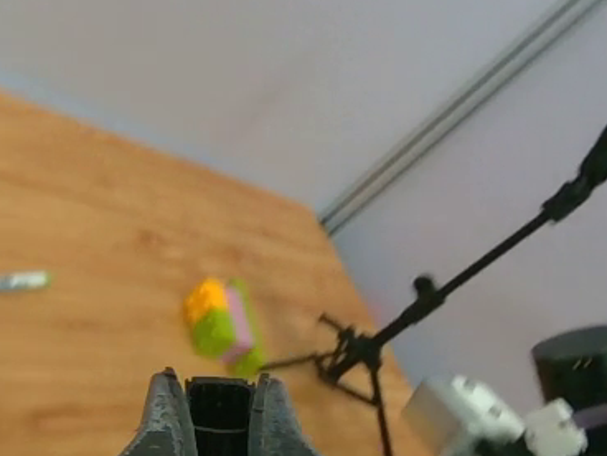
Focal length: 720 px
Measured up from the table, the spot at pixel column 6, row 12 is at 7 cm.
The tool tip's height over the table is 27 cm.
